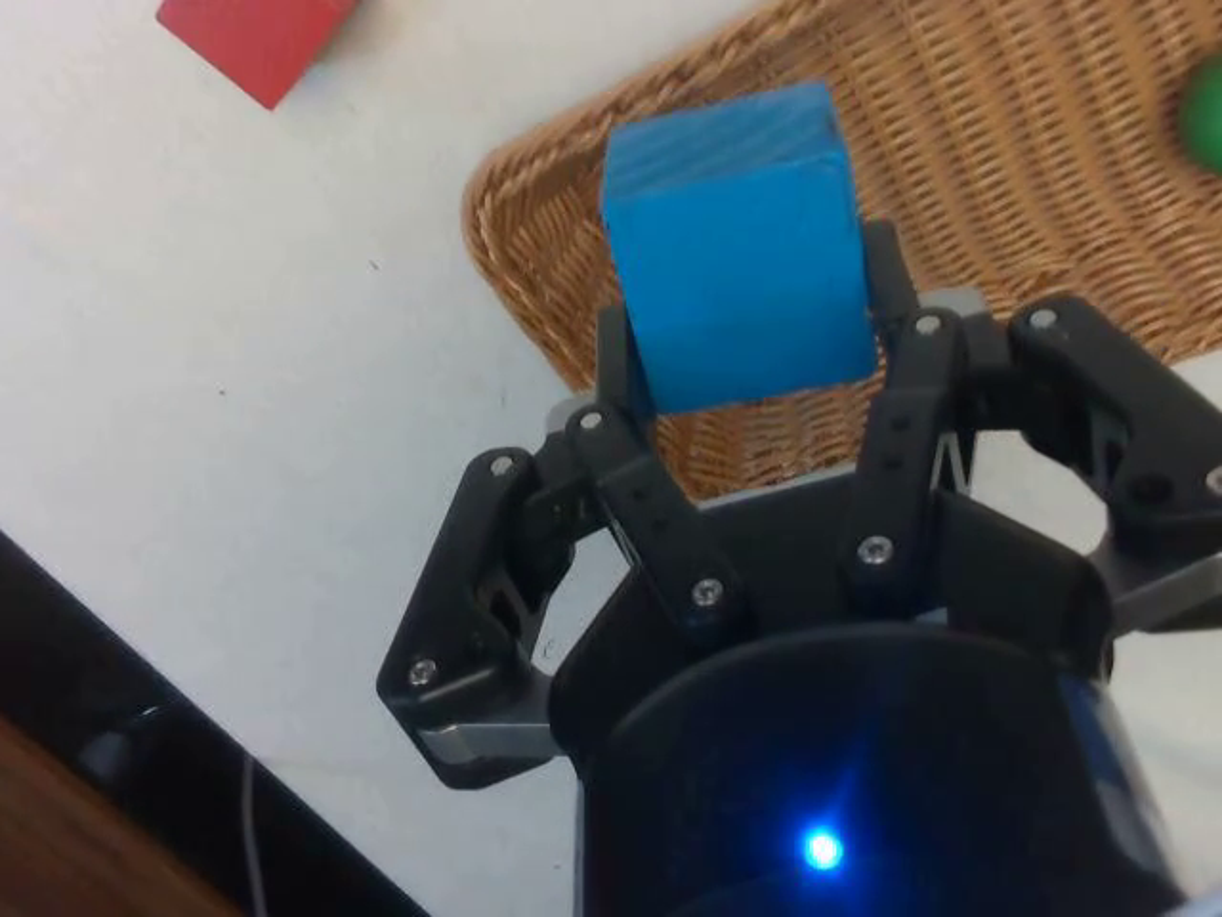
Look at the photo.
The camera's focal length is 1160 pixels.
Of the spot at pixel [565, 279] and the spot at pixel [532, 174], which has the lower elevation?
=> The spot at pixel [565, 279].
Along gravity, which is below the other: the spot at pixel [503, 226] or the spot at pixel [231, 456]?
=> The spot at pixel [231, 456].
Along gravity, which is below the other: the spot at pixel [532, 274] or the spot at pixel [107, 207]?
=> The spot at pixel [107, 207].
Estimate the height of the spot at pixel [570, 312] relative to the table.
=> 2.1 inches.
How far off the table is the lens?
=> 17.3 inches.
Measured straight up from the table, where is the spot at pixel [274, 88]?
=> 1.9 inches.
